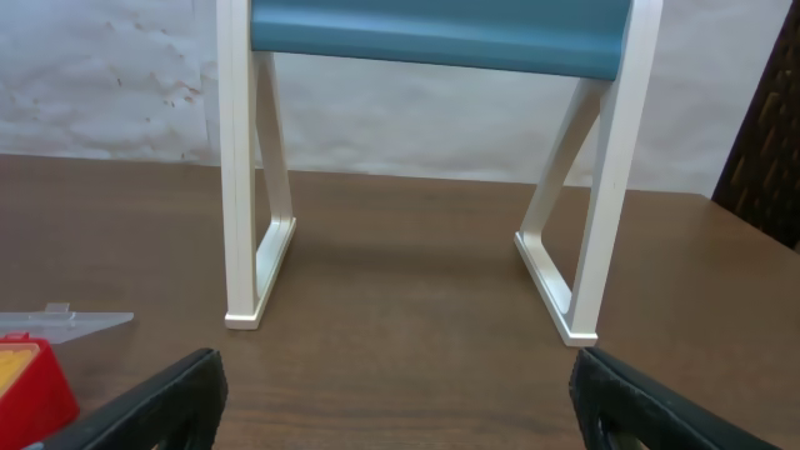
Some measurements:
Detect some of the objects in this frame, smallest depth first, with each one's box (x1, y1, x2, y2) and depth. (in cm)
1. red plastic box: [0, 334, 79, 450]; 22.8 cm
2. clear plastic piece: [0, 304, 134, 344]; 31.7 cm
3. dark brown woven panel: [712, 1, 800, 248]; 70.2 cm

